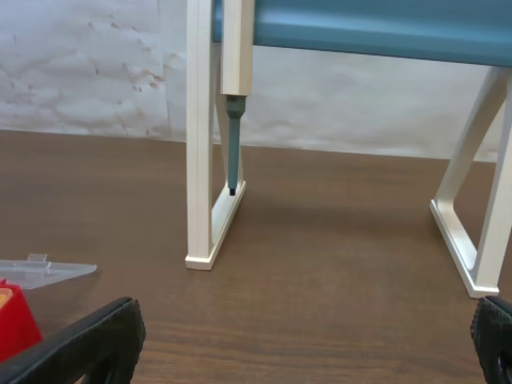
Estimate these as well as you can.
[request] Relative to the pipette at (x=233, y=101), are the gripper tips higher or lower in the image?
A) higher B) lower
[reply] B
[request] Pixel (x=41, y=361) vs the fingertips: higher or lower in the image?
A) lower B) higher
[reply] A
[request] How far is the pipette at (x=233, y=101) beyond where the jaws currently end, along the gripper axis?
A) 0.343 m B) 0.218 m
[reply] B
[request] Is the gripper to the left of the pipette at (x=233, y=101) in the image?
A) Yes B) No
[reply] B
